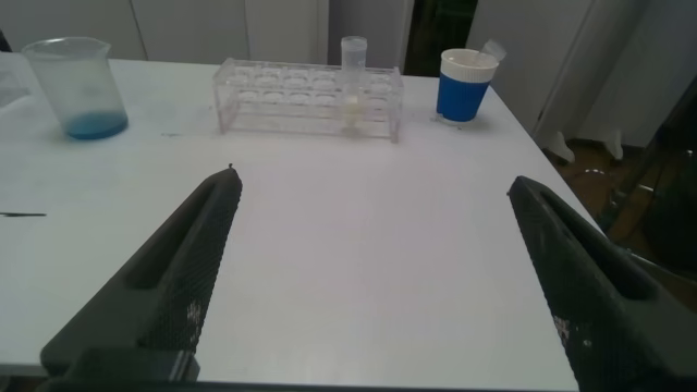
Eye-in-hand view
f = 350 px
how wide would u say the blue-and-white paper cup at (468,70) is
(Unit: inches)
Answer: 2.6 in
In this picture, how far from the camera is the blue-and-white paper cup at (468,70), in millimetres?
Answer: 462 mm
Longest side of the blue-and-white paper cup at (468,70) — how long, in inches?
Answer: 3.9 in
